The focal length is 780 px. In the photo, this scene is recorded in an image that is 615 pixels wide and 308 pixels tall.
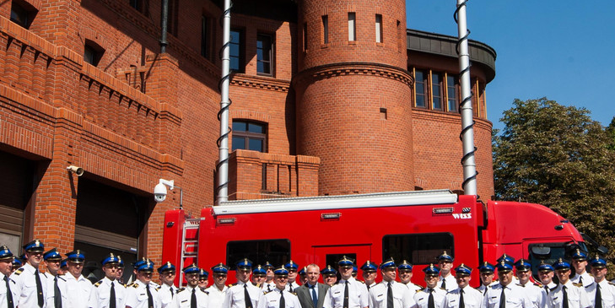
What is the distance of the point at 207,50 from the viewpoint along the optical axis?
79.0 ft

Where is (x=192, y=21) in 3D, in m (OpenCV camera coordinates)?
(-3.35, -3.87, 22.95)

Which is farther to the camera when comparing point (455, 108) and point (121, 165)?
point (455, 108)

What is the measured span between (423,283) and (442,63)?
1788cm

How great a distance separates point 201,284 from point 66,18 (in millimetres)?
6980

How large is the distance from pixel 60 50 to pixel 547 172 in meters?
21.9

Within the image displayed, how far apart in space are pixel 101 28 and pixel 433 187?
13.8 metres

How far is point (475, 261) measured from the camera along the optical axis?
12.5 metres

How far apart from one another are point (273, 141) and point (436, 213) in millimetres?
13061

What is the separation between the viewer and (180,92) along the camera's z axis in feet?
70.4

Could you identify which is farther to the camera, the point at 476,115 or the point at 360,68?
the point at 476,115

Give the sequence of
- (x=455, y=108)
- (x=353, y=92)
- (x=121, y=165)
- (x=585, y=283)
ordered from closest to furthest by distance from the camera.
(x=585, y=283)
(x=121, y=165)
(x=353, y=92)
(x=455, y=108)

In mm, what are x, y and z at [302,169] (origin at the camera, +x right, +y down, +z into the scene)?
(-144, 453, 23271)

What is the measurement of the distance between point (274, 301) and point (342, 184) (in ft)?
41.4

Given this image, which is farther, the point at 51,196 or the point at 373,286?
the point at 51,196

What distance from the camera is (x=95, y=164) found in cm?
1559

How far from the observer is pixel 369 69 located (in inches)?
948

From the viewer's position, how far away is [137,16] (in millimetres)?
20074

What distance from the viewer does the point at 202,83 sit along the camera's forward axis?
75.5 ft

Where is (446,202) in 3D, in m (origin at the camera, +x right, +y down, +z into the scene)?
(2.30, 0.79, 12.80)

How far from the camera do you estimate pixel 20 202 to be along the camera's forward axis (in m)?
14.3

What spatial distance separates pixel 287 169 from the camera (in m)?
23.2

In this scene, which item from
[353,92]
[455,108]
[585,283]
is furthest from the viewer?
[455,108]
